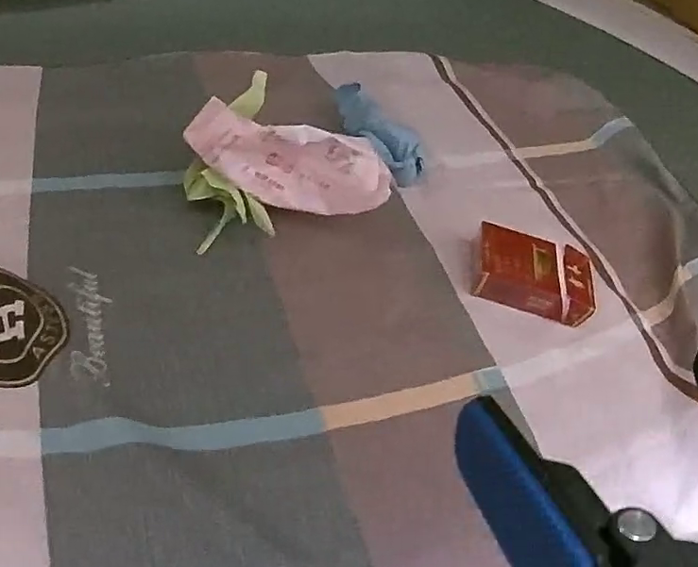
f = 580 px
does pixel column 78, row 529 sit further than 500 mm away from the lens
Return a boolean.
False

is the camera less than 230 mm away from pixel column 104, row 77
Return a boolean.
False

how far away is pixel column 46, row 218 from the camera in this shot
352 mm.

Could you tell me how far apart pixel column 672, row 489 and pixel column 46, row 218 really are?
459 mm.

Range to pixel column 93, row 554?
226 mm.

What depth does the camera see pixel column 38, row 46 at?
502 mm.

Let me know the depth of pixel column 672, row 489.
325 mm.

